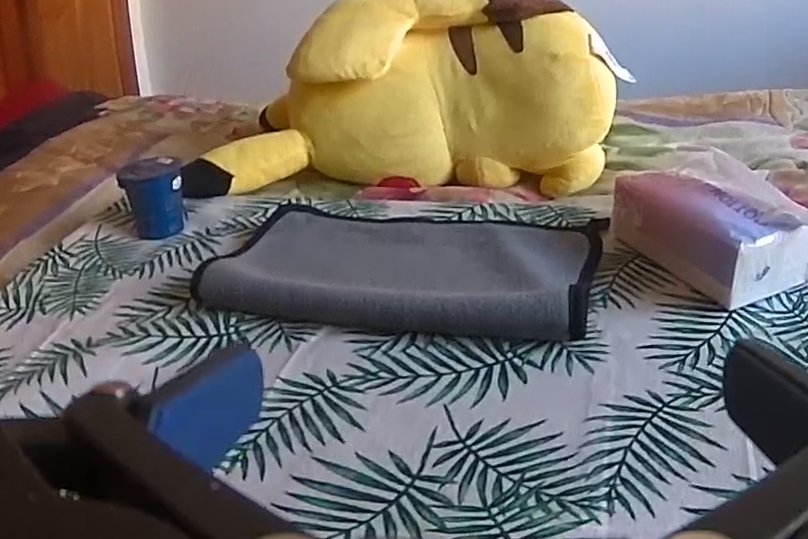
- If the image is covered over from the top downward, is the yellow plush toy hidden before the tissue pack?
- Yes.
- Looking from the camera, where would a wedge on the blue cup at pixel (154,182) stop it from drifting sideways into the yellow plush toy, right or left?
- Right.
- From the viewpoint of someone facing the lens, which side is the yellow plush toy on when compared to the tissue pack, right or left?
- Right.
- Viewing this photo upside down, on which side of the tissue pack does the blue cup appear: left or right?
- Right.
- If the photo were flipped upside down, which of the blue cup or the yellow plush toy would end up nearer the top edge?
- The blue cup.
- Sorting objects by depth in ascending order, with depth measured from the camera, which comes first, the tissue pack or the yellow plush toy?
- The tissue pack.
